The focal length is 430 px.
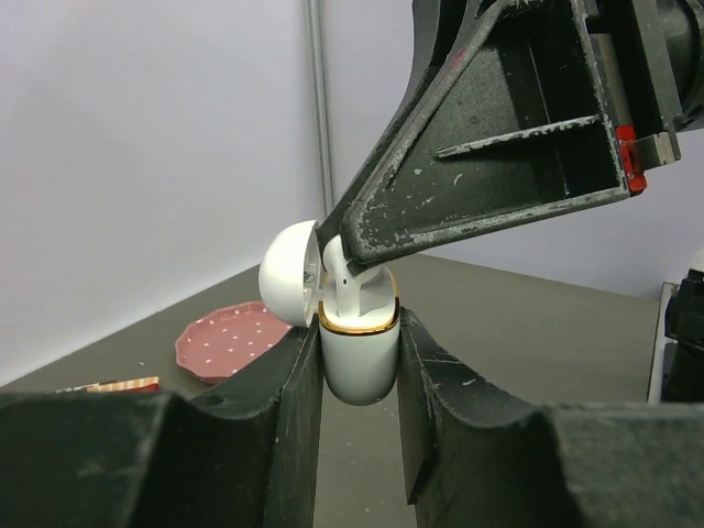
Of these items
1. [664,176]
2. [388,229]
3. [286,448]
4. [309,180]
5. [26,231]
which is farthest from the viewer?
[309,180]

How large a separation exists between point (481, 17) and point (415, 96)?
0.100ft

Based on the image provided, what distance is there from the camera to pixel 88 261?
65.9 centimetres

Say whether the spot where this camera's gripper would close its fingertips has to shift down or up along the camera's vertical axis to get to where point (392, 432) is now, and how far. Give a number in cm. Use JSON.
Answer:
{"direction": "down", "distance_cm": 16.2}

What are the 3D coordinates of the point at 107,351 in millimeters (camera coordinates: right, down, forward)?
(-373, 129, 635)

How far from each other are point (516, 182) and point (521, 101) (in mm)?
24

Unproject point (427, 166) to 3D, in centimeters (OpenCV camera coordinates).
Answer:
(1.9, -2.6, 11.4)

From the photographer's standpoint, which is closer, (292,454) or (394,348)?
(292,454)

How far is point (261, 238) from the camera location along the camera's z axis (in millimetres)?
944

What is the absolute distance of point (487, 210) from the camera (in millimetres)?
119

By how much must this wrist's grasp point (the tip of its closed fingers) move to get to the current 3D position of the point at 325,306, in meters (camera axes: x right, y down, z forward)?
(-0.010, -0.008, -0.033)

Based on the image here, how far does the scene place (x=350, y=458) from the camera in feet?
1.42

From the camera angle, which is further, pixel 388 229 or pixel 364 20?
pixel 364 20

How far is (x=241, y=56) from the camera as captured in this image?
2.659 ft

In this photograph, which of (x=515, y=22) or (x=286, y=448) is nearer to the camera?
(x=286, y=448)

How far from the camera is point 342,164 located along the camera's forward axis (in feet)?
3.38

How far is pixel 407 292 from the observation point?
75.8 cm

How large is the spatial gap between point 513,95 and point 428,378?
0.09m

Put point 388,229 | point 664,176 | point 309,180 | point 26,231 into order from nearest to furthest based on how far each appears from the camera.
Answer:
point 388,229
point 26,231
point 664,176
point 309,180

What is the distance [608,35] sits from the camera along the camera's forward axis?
0.411 ft

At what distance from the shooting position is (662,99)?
12.1 centimetres

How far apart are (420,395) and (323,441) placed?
408 millimetres

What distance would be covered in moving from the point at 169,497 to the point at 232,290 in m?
0.79

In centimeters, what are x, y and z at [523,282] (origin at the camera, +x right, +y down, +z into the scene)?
(29.8, 3.1, 77.2)

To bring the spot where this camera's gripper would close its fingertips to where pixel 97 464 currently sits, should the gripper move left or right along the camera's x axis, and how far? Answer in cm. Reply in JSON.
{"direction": "left", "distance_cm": 2.0}

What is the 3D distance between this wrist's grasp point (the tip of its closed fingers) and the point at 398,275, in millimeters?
679

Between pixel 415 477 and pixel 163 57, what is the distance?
0.78 m
